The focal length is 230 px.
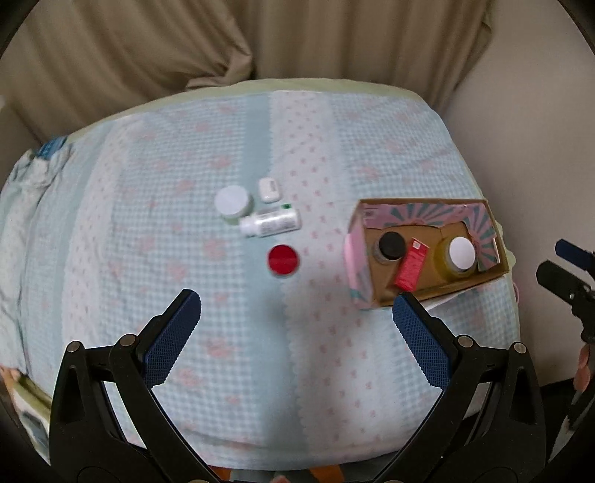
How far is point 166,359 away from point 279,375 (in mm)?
321

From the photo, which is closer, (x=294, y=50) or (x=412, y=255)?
(x=412, y=255)

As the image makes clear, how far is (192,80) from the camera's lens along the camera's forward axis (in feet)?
2.163

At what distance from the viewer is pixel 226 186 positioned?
0.435 metres

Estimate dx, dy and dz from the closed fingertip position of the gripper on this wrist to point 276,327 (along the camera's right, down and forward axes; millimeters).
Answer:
(-36, 130, 235)

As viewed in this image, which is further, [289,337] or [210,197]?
[210,197]

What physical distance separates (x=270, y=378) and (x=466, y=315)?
1.338ft

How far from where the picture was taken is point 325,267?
41.5cm

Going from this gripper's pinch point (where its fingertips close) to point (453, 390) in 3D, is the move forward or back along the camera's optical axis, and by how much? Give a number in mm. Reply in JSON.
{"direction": "back", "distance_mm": 89}

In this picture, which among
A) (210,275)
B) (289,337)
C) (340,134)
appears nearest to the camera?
(289,337)

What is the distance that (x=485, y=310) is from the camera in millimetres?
362

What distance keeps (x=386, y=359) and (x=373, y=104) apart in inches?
27.12

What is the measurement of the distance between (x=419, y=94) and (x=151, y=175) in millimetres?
1033

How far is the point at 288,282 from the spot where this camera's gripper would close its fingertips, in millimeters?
277

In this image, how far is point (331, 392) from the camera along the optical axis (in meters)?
0.314

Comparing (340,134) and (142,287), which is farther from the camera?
(340,134)

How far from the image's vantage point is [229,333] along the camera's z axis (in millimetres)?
356

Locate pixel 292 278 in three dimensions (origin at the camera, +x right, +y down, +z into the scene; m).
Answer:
(-0.010, 0.084, 0.404)

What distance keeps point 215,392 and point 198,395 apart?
0.121ft

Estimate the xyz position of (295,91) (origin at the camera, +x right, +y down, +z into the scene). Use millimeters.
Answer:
(-8, -429, 612)

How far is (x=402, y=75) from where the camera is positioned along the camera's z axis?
716 millimetres

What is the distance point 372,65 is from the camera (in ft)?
2.248

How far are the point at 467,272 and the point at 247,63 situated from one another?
84.0cm

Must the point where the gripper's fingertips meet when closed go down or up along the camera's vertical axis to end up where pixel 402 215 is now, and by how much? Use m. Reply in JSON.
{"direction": "up", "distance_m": 0.064}

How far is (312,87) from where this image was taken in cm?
64.7

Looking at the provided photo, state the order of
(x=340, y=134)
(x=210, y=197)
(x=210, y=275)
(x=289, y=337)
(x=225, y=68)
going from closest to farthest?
(x=289, y=337), (x=210, y=275), (x=210, y=197), (x=340, y=134), (x=225, y=68)

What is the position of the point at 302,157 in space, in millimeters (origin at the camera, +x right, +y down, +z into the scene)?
(10, -172, 515)
